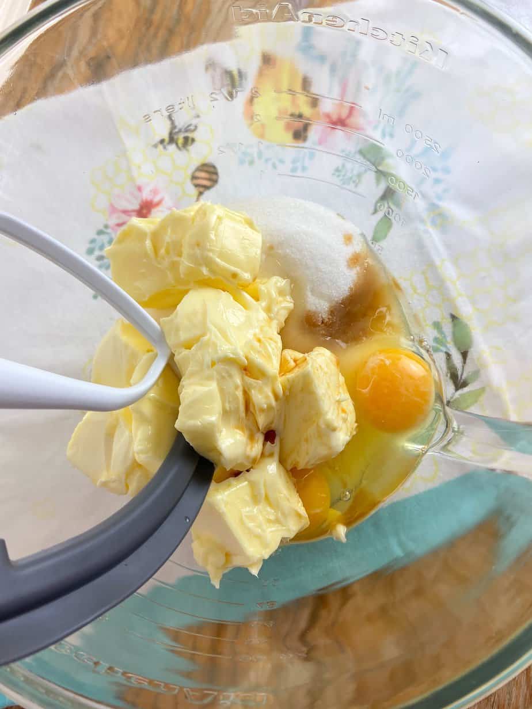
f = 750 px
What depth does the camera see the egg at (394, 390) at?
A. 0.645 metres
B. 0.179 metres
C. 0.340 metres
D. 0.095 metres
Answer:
C.
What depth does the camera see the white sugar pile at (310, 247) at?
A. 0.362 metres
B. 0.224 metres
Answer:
A.
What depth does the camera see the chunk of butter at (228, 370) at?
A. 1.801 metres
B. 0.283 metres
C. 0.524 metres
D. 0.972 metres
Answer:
B.
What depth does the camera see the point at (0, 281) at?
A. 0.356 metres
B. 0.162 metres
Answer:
A.
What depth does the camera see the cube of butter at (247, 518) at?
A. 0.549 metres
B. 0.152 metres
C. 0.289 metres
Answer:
C.
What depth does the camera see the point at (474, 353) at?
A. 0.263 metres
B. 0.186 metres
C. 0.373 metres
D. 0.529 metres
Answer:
C.
